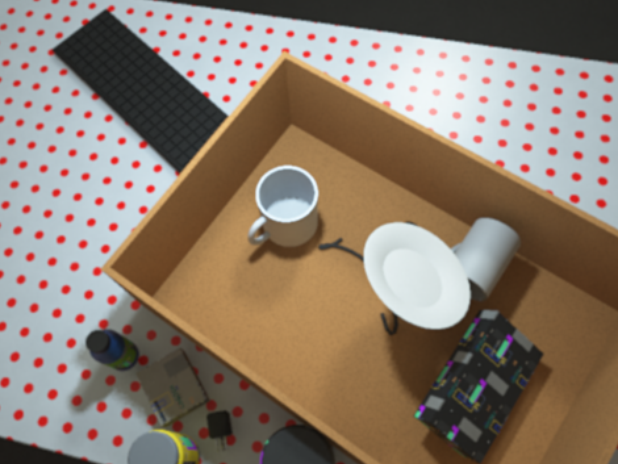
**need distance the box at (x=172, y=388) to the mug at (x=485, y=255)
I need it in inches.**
about 18.5 inches

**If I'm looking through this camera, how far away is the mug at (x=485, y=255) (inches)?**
about 30.3 inches

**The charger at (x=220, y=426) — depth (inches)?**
about 29.3 inches

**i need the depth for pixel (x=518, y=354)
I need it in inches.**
about 29.9 inches

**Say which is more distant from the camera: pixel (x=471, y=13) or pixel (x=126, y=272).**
pixel (x=471, y=13)

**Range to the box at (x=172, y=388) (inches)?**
about 30.4 inches

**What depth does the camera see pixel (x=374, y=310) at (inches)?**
about 32.9 inches

